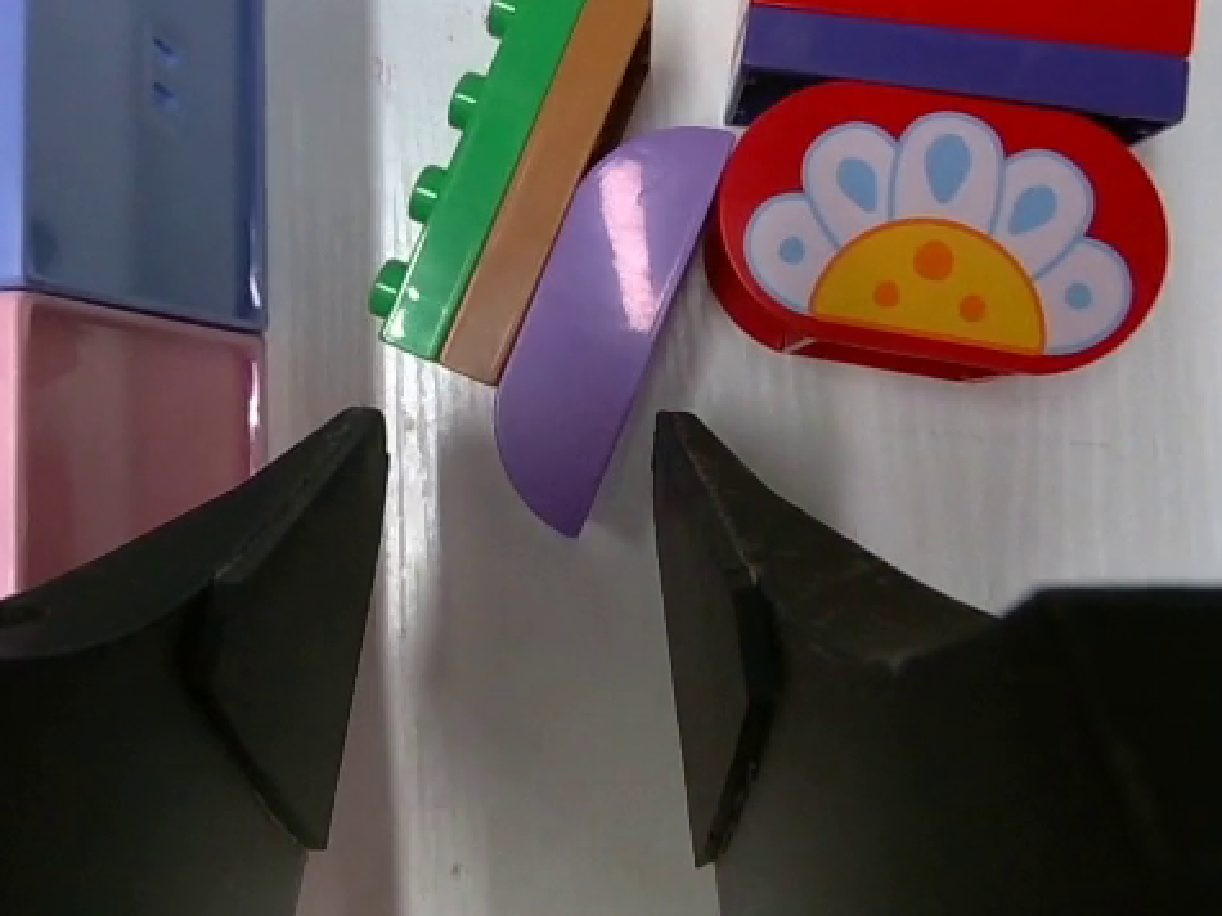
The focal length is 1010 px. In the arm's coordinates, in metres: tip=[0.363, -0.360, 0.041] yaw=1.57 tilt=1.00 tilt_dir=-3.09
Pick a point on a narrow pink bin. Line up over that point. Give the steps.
Narrow pink bin: at (104, 420)
Going straight down, the gripper lands at: (515, 434)
Error right in the image ≈ -0.049 m
Error up in the image ≈ 0.002 m
Image right, in the arm's axes = (cos(yaw), sin(yaw)) = (cos(1.57), sin(1.57)) = (0.001, 1.000)
Image up, in the arm's axes = (-sin(yaw), cos(yaw)) = (-1.000, 0.001)
Move = error right * image right + error up * image up = -0.049 * (0.001, 1.000) + 0.002 * (-1.000, 0.001) = (-0.002, -0.049) m
New position = tip + move = (0.363, -0.360) + (-0.002, -0.049) = (0.361, -0.409) m
Distance to move = sqrt((-0.002)^2 + (-0.049)^2) = 0.049 m
Lined up before moving (within 0.02 m)? 0.049 >= 0.02, so no
